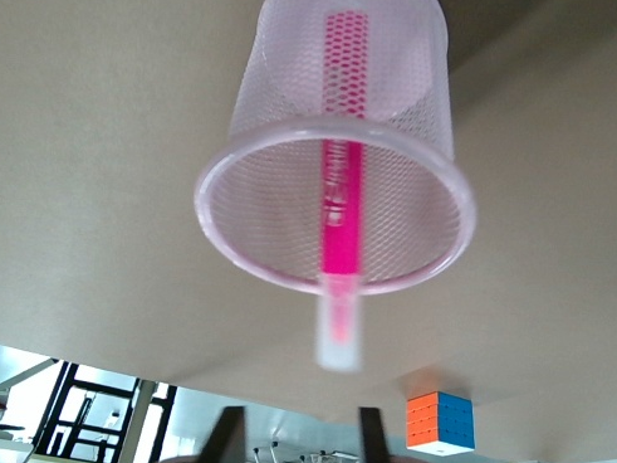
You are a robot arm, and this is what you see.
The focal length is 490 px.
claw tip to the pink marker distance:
0.115 m.
